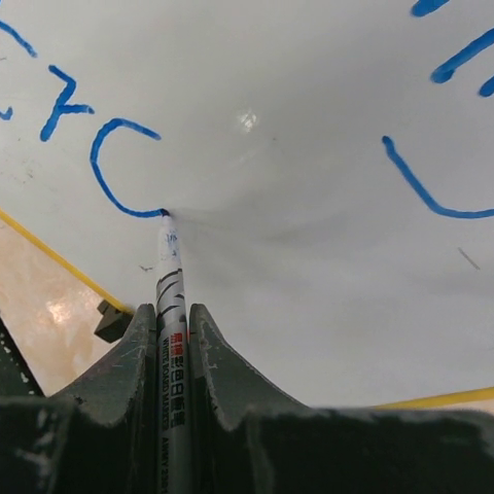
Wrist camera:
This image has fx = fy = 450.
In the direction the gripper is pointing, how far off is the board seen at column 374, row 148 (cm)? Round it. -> 3 cm
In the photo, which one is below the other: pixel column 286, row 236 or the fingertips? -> the fingertips
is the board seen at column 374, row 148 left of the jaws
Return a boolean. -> false
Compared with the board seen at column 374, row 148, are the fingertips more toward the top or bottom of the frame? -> bottom
